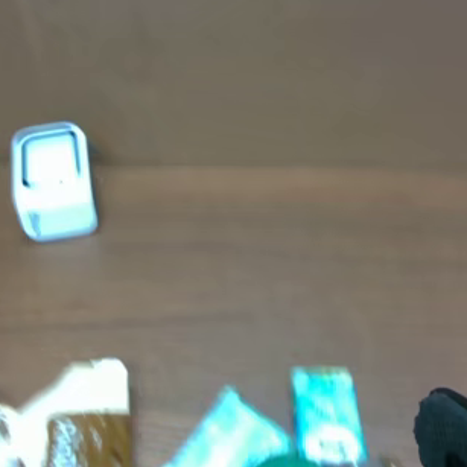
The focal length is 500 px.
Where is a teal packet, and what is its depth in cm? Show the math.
Pixel: (330, 443)
Edges: (296, 417), (358, 413)
Apparent span = √((358 − 296)² + (417 − 413)²) = 62 px
True span ≈ 4.8 cm
Distance from the camera = focal length × true span ÷ apparent span = 500 × 4.8 ÷ 62 = 38.7 cm
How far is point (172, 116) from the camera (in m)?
0.656
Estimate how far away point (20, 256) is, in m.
0.596
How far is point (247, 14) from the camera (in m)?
0.549
